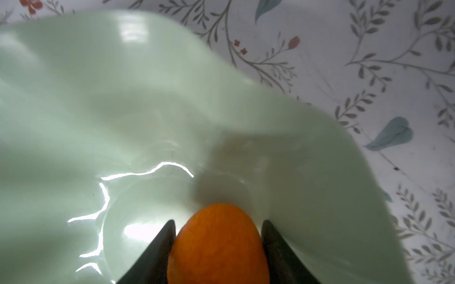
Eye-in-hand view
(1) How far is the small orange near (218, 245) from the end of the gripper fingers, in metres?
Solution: About 0.022 m.
